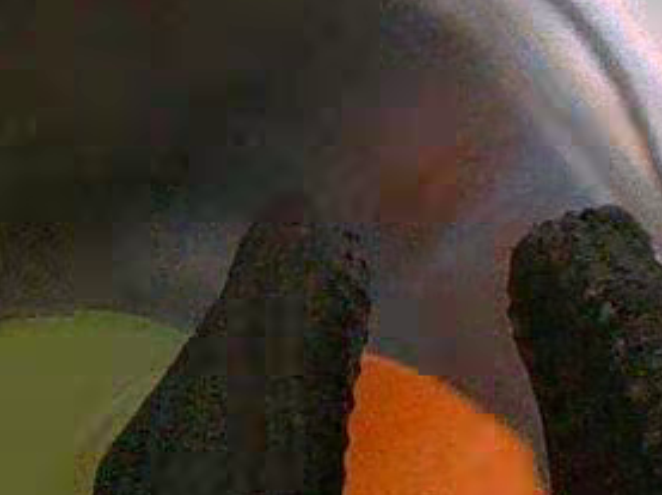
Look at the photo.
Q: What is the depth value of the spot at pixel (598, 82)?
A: Around 47.0 cm.
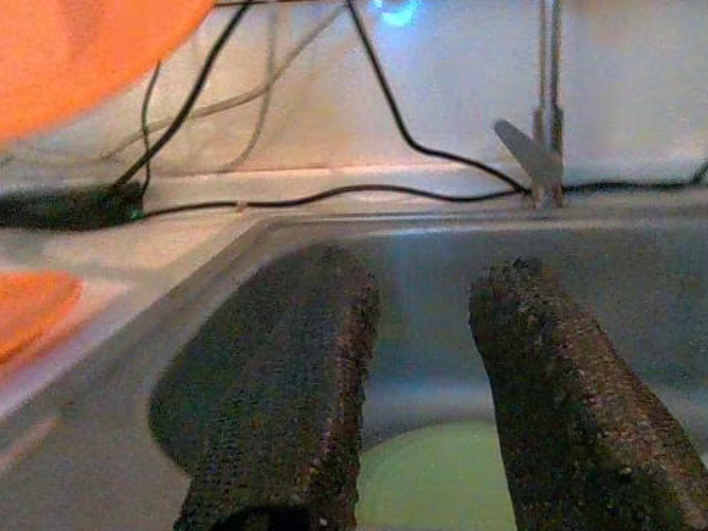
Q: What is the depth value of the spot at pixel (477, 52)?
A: Around 51.6 cm.
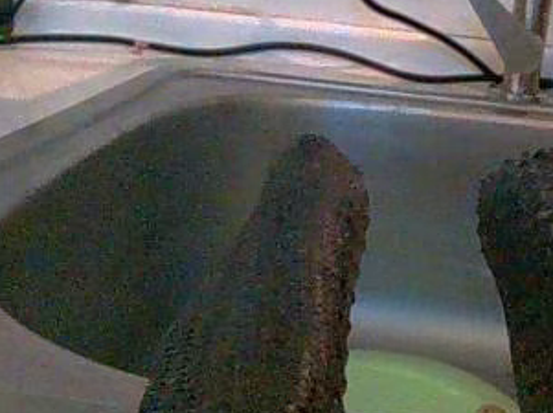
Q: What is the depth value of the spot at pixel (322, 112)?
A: Around 49.1 cm.
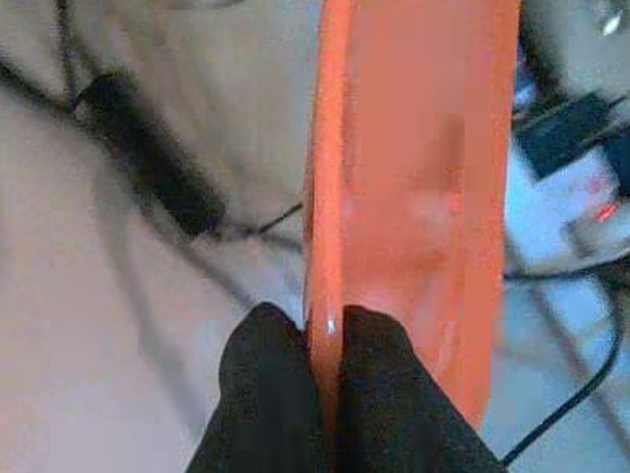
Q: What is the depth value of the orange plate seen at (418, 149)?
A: Around 20.3 cm.
